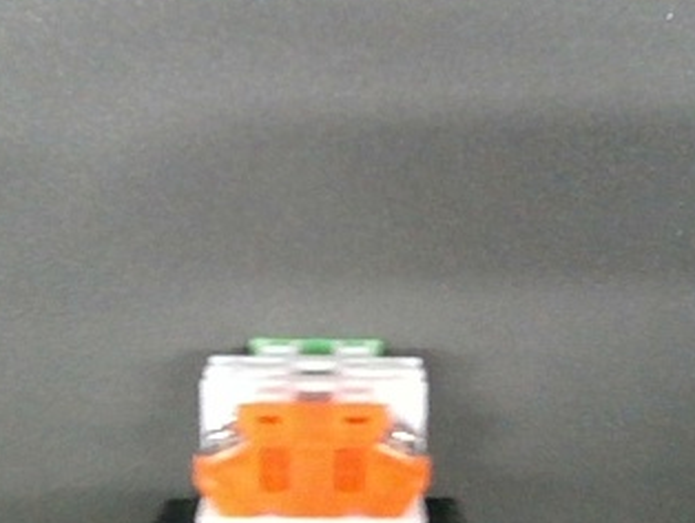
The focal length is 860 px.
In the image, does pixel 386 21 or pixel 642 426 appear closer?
pixel 386 21

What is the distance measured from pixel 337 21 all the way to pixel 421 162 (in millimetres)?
29

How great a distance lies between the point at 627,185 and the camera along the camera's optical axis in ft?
0.51

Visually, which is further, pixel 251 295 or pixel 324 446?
pixel 251 295

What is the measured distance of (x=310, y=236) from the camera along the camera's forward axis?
0.513ft

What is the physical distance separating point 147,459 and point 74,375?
0.02 meters

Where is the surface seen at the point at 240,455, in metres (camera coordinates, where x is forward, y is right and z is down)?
(0.132, -0.016, 0.030)

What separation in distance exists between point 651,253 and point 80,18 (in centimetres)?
11.0

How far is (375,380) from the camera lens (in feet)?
0.47

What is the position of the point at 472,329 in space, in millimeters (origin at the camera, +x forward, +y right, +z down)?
(161, 24, 13)

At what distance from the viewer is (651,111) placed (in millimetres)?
151

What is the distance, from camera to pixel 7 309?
0.16 meters

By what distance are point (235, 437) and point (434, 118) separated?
0.06 m

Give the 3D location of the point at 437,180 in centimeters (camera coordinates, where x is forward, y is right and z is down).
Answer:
(15.4, 1.6, -1.4)

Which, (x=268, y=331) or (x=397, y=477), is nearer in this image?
(x=397, y=477)

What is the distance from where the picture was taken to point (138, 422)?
0.17 metres

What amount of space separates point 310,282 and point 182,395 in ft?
0.11

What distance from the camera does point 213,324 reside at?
161mm

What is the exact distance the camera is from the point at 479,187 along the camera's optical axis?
0.15 meters

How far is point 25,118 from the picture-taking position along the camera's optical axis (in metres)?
0.15
